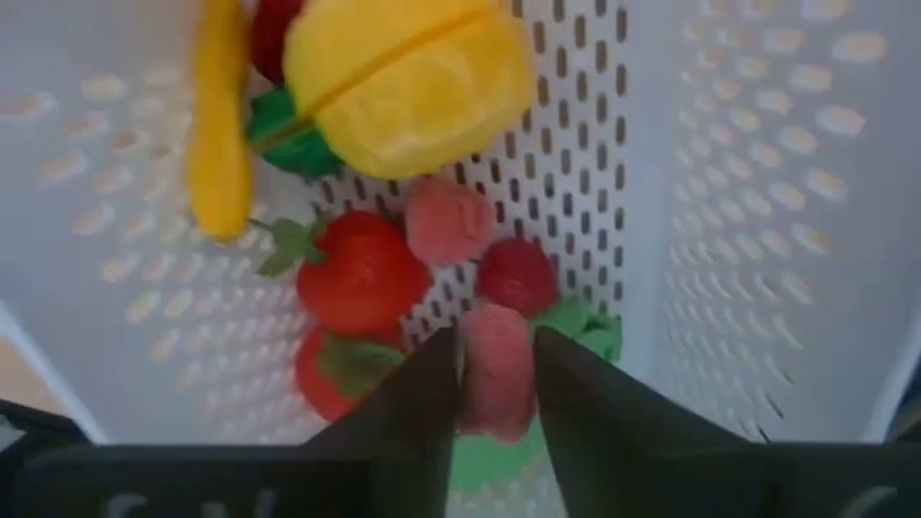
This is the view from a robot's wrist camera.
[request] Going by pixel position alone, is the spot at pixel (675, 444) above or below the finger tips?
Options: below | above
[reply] below
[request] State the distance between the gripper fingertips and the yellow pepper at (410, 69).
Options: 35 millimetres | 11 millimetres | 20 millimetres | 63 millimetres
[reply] 63 millimetres
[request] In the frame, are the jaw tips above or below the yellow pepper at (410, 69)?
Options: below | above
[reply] below
